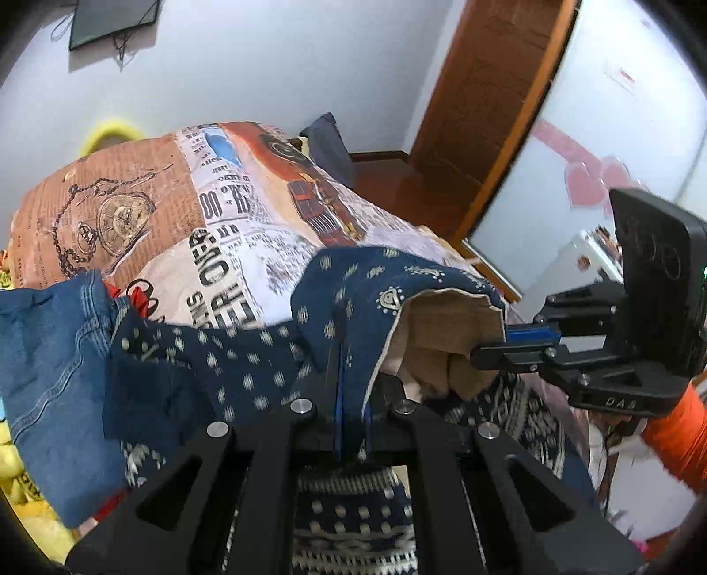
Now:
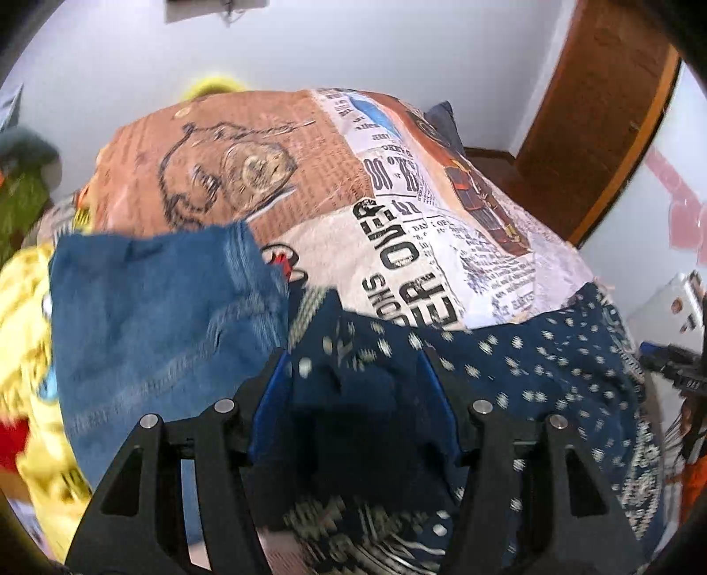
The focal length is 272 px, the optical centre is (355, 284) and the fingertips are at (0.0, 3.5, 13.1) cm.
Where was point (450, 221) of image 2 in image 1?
[266, 234]
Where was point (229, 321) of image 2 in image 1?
[82, 339]
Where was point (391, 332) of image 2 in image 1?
[188, 333]
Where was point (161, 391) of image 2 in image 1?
[58, 394]
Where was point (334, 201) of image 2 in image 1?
[174, 237]
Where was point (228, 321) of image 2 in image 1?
[82, 339]
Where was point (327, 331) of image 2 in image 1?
[126, 335]
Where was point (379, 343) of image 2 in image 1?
[175, 341]
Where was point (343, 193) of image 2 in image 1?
[181, 228]
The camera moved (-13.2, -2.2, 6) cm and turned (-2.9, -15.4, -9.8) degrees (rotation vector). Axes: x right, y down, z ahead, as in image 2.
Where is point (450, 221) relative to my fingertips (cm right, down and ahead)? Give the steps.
Match in image 1: (266, 234)
Lens distortion: too large to triangulate
Depth ≈ 33.0 cm
Right of the camera ≈ 12.3 cm
Down from the camera ≈ -8.1 cm
From the fingertips = (right, down, depth) - fingertips = (12.3, -8.1, 33.0) - (0.0, 3.5, 13.1) = (12.3, -11.6, 19.9) cm
Would the fingertips close on that exact spot? no
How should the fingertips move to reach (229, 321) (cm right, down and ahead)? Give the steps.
Match in image 1: (82, 339)
Lens distortion: large, but it has little effect on this depth
Without the rotation = (82, 339) rotated by (2.9, 15.4, 9.8) degrees = (197, 283)
Disparity in y = 283 - 321 = -38 px
Pixels from centre = 283 - 284 = -1 px
Depth = (focal length * move down - pixels from centre * move ahead) / disparity = (272 * (-2.2) - (-1) * 6) / (-38) = (-598.4 - (-6)) / (-38) = -592.4 / (-38) = 15.6 cm
Right of the camera ≈ -7.9 cm
Down from the camera ≈ 2.3 cm
From the fingertips = (right, down, depth) - fingertips = (-7.9, 2.3, 15.6) - (0.0, 3.5, 13.1) = (-7.9, -1.2, 2.5) cm
Would the fingertips close on that exact spot? no
